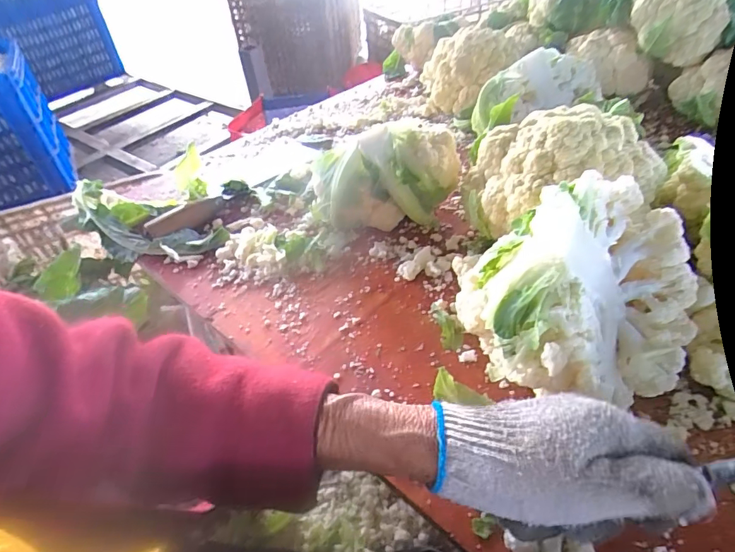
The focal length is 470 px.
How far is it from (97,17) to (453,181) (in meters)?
1.720

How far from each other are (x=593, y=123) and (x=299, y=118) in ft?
1.646

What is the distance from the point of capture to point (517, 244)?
31.9cm

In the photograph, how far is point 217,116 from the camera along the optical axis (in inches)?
61.31

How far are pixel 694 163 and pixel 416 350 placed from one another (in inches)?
11.97

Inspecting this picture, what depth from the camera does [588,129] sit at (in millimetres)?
390

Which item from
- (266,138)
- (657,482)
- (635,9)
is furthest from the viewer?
(266,138)

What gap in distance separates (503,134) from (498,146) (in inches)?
0.50

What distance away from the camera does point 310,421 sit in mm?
268

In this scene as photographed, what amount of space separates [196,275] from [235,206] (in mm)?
133

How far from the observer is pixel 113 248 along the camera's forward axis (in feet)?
1.785

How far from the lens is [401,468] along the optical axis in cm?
25.5

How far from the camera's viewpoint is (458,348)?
39.2 centimetres

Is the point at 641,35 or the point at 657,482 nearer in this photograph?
the point at 657,482

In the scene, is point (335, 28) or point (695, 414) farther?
point (335, 28)

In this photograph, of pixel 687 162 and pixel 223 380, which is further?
pixel 687 162

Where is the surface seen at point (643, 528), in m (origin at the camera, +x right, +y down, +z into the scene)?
(0.169, 0.154, 0.285)

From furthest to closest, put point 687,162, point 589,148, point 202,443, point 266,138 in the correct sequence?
point 266,138 → point 687,162 → point 589,148 → point 202,443

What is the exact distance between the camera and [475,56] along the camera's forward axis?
2.040ft

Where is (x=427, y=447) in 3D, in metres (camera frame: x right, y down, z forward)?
(0.031, 0.089, 0.242)

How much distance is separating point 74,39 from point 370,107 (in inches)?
51.78

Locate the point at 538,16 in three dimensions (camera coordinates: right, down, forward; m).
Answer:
(0.268, -0.407, 0.732)

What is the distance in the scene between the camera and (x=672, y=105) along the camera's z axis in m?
0.608
